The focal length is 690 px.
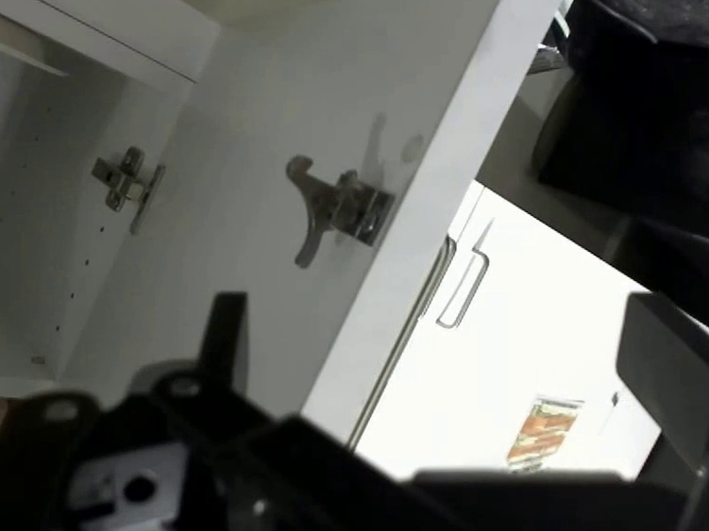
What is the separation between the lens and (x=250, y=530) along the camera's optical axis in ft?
0.324

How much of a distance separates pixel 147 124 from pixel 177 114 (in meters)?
0.026

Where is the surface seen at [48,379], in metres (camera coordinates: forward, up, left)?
(0.495, -0.084, 0.224)

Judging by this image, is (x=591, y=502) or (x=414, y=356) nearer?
(x=591, y=502)

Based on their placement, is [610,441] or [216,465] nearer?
[216,465]

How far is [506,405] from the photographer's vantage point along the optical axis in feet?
3.482

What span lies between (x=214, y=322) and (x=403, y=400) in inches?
29.68

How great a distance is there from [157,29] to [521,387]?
787 mm

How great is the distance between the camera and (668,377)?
14.6 cm

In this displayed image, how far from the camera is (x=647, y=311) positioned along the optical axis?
155 millimetres

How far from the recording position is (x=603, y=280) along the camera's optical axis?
113.7 cm

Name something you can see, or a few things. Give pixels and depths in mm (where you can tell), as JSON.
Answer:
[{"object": "dark box", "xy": [694, 147], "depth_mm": 1367}, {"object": "metal hinge fitting", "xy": [335, 204]}]

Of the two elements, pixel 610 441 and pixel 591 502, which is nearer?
pixel 591 502

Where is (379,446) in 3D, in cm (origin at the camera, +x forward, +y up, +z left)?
(87.0, -22.4, -2.9)

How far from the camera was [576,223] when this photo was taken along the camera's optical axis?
67.21 inches

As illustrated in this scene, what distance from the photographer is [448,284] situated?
84.9 centimetres

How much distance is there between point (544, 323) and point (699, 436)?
0.942 m

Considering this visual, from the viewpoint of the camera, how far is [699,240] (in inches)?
52.62
